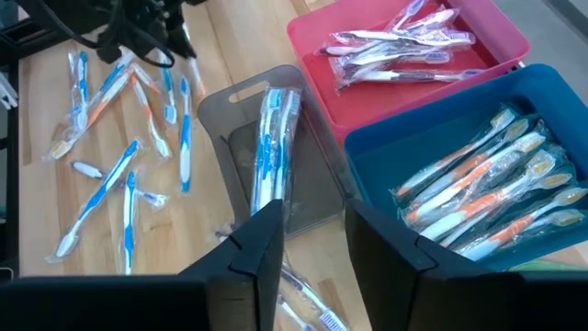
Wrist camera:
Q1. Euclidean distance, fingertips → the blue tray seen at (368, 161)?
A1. 29.6 cm

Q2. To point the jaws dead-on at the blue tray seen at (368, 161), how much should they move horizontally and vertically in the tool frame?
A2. Right by 8.7 cm, down by 8.0 cm

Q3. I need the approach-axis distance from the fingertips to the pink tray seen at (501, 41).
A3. 31.5 cm

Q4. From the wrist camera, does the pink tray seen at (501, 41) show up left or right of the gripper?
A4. Right

